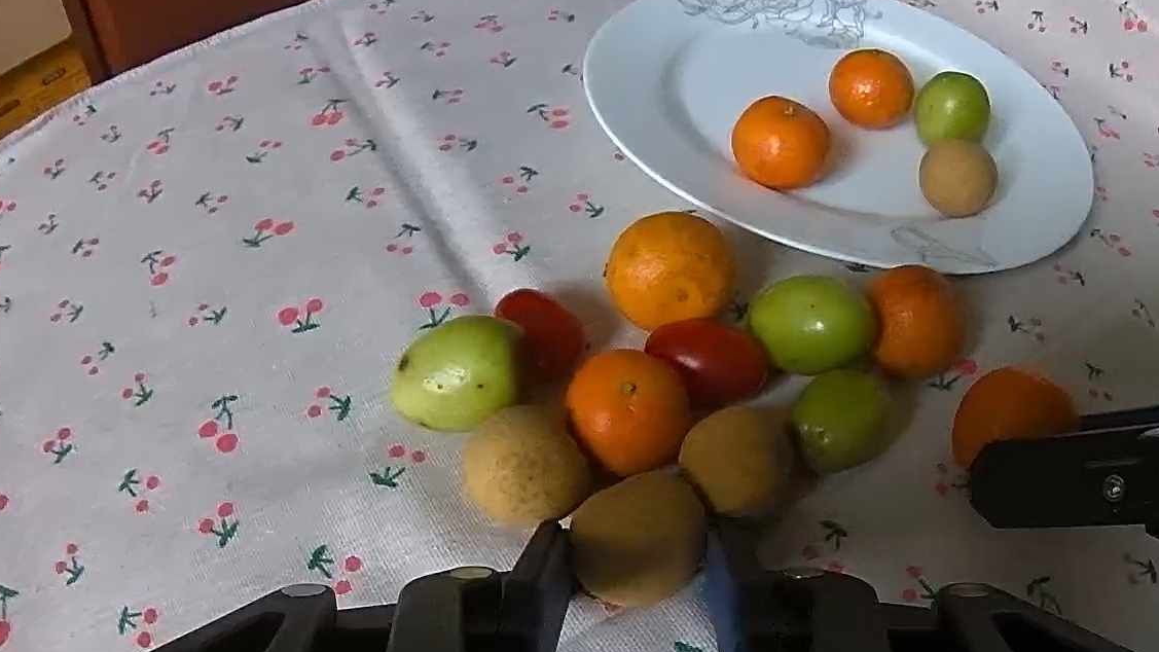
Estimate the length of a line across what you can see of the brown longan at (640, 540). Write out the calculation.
Actual size ≈ 2.6 cm
Endpoints: (621, 481), (660, 602)
Apparent size = √((660 - 621)² + (602 - 481)²) = 127 px
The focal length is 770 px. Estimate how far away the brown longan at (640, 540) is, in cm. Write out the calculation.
Distance = focal length · actual size / apparent size = 770 · 2.6 / 127 = 15.8 cm
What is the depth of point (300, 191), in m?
0.247
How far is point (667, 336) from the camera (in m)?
0.194
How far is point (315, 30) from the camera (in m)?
0.316
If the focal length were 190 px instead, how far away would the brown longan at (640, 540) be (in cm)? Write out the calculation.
Distance = focal length · actual size / apparent size = 190 · 2.6 / 127 = 3.9 cm
